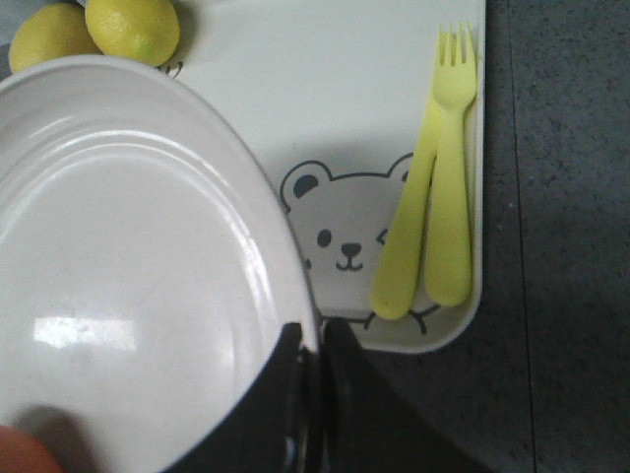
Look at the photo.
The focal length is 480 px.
<question>Which is farther out, the spot at (x=512, y=376) or the spot at (x=55, y=329)?</question>
<answer>spot at (x=512, y=376)</answer>
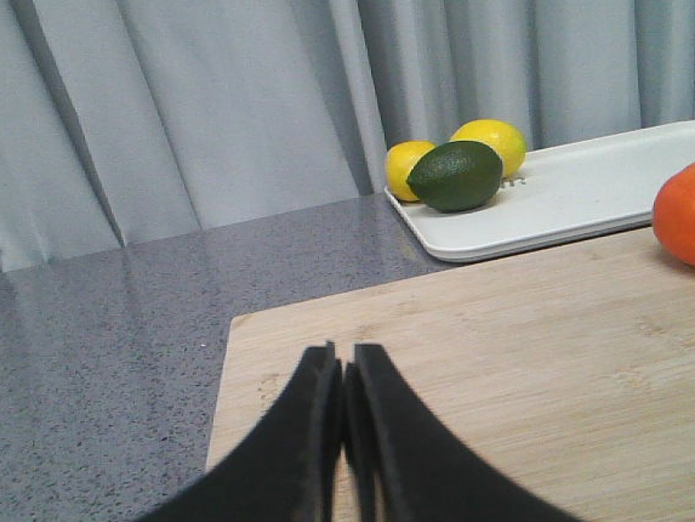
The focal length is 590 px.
<question>Which is farther out, the spot at (x=632, y=301) or the spot at (x=126, y=338)?</question>
<answer>spot at (x=126, y=338)</answer>
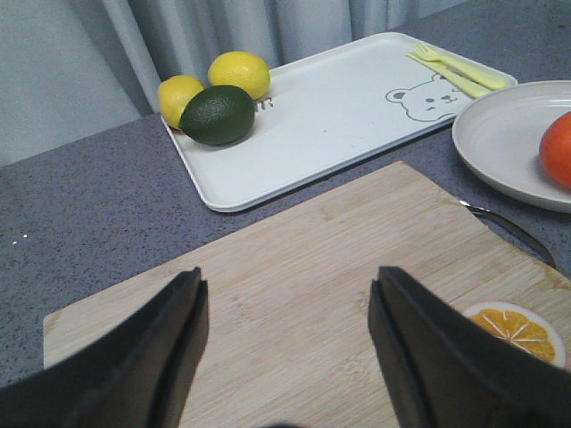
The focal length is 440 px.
<question>Which is farther out, the spot at (x=28, y=279) or the spot at (x=499, y=54)?</question>
<answer>spot at (x=499, y=54)</answer>
